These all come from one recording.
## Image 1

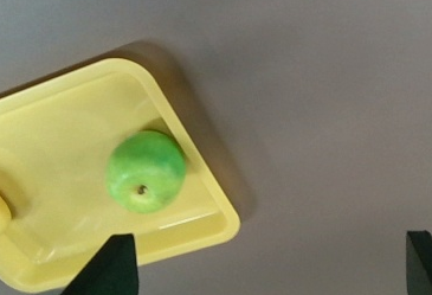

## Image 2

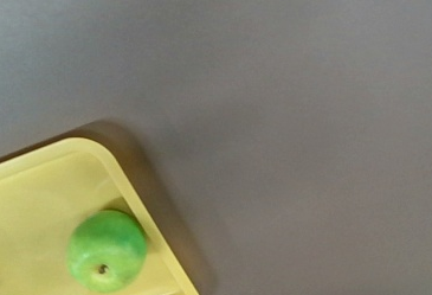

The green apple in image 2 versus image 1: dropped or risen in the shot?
Dropped.
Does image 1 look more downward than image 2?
Yes.
